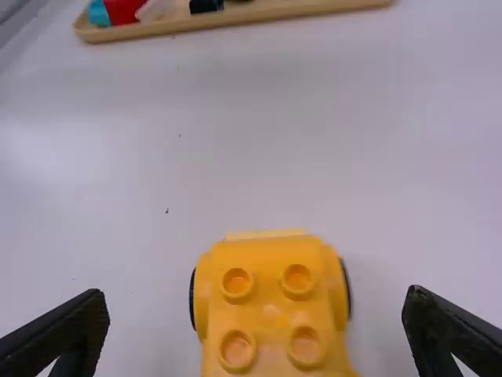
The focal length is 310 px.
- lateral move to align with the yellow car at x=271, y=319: Right: 0.004 m.
